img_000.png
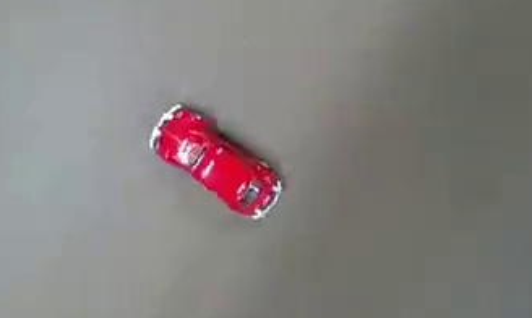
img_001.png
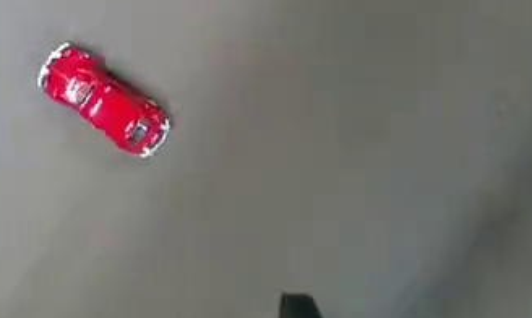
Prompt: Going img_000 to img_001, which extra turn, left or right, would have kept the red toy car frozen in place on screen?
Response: Left.

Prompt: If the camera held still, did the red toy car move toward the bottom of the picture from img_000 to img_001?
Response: No.

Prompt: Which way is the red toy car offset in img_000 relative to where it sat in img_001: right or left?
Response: Right.

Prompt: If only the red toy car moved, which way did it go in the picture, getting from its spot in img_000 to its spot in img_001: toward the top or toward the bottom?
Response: Toward the top.

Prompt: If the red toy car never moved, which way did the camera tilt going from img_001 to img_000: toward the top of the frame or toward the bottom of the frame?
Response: Toward the top of the frame.

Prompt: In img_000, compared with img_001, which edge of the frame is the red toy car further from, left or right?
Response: Left.

